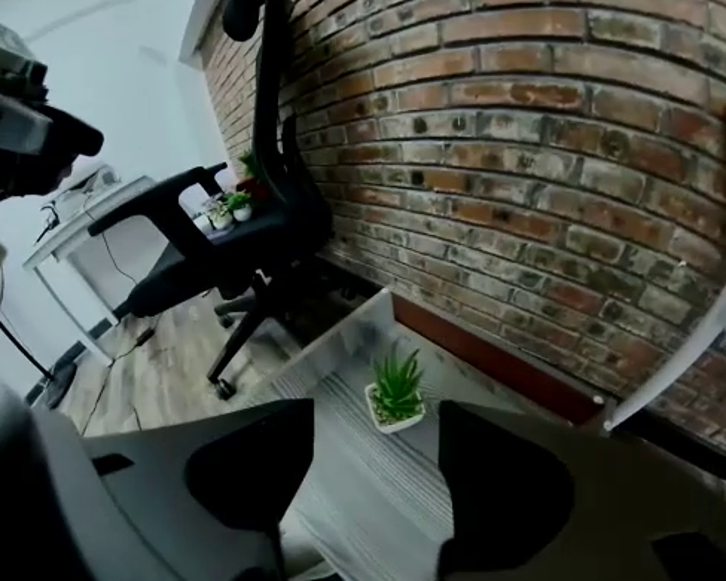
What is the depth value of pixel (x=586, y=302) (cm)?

33.4 centimetres

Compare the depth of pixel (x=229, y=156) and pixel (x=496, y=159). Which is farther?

pixel (x=229, y=156)

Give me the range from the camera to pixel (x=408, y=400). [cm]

19.8 centimetres

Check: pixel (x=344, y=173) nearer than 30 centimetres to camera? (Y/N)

N

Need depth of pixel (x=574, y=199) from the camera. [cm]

27.4 centimetres

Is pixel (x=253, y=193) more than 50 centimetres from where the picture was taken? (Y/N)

Y

